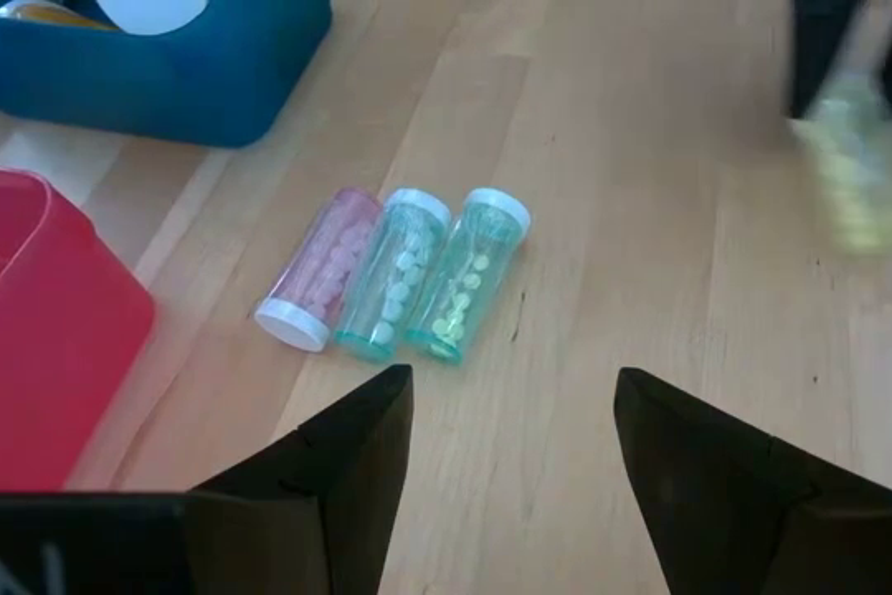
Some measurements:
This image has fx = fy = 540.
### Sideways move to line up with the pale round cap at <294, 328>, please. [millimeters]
Estimate: 71 mm to the left.

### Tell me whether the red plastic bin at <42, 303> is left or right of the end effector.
Pretty sure it's left.

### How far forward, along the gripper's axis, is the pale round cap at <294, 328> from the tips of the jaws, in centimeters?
I'd say 7.8 cm.

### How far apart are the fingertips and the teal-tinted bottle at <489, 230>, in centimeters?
Around 10.2 cm, I'd say.

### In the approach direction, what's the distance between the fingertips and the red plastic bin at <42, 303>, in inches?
It's 2.3 in.

